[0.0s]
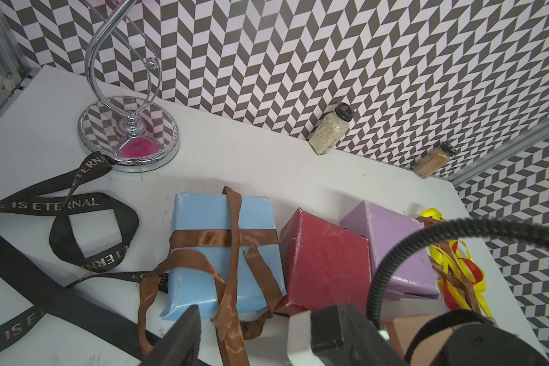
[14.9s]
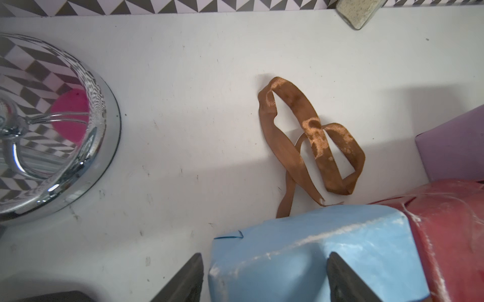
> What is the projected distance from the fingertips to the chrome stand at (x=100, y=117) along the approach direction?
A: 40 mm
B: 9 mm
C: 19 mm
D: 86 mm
D
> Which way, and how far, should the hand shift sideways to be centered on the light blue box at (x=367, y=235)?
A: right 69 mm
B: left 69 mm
A
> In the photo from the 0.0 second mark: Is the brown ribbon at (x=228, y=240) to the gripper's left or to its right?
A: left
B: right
A
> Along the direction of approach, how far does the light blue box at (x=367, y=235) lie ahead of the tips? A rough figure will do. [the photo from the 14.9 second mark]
8 mm
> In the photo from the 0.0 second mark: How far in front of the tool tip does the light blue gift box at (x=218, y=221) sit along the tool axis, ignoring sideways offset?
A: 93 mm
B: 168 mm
B
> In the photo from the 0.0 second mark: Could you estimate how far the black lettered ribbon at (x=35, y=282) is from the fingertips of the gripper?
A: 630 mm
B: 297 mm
B
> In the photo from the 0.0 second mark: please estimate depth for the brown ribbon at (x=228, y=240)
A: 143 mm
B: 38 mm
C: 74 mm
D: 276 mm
D
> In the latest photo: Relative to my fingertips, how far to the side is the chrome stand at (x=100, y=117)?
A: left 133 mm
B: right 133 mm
A
